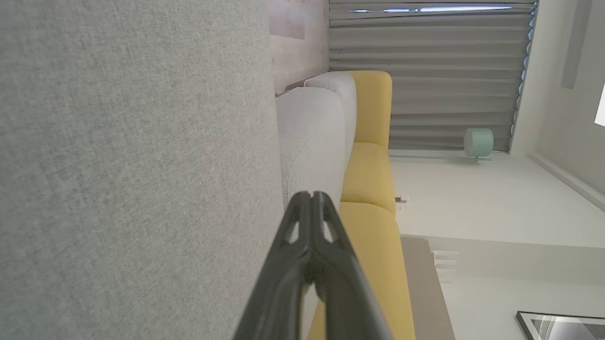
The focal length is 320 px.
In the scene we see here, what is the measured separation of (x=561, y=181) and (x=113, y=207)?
3525 millimetres

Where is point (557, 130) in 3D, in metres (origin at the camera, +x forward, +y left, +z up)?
(3.046, -2.513, 0.393)

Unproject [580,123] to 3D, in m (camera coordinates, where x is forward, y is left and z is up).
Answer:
(2.716, -2.462, 0.411)

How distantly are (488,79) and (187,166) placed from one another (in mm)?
3831

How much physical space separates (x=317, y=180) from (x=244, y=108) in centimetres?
57.6

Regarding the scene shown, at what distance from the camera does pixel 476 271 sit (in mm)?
1987

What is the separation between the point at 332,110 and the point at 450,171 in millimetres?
2179

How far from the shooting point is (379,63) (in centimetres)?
344.2

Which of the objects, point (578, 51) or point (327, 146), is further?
point (578, 51)

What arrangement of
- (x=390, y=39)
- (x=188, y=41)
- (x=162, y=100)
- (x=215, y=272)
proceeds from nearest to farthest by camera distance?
(x=162, y=100) → (x=188, y=41) → (x=215, y=272) → (x=390, y=39)

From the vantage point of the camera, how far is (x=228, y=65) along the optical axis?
25.1 cm

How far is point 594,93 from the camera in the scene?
8.413 feet

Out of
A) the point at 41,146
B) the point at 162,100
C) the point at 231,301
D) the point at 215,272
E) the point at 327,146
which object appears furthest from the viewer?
the point at 327,146

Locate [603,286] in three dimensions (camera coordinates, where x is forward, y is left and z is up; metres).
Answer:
(1.851, -1.862, -0.724)

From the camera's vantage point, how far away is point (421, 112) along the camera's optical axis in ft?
11.630

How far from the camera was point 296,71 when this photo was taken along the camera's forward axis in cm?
207.0

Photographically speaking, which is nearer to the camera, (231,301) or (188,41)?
(188,41)

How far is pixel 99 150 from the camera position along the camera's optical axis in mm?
135

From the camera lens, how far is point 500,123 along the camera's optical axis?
3439mm

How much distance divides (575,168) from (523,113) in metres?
0.826

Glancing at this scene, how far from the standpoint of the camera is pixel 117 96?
14.3 centimetres

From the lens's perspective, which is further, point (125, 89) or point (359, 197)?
point (359, 197)

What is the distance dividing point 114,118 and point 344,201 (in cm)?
171.5
